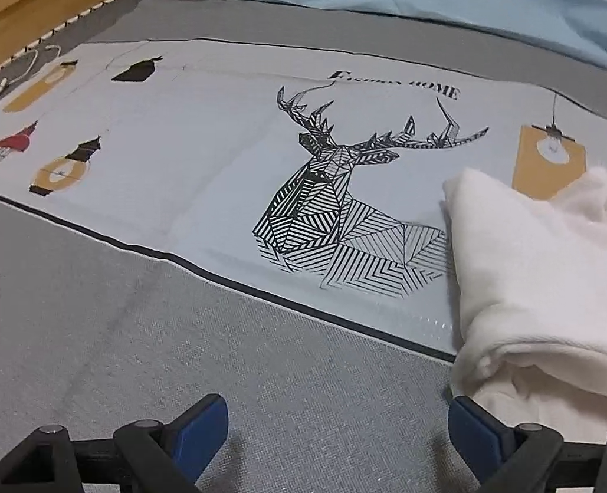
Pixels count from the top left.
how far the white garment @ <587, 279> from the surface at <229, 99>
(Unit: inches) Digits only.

13.1

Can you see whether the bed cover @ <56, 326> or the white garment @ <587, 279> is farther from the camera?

bed cover

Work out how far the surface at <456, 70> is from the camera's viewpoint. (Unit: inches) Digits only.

16.4

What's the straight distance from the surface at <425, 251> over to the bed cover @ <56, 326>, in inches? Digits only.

9.0

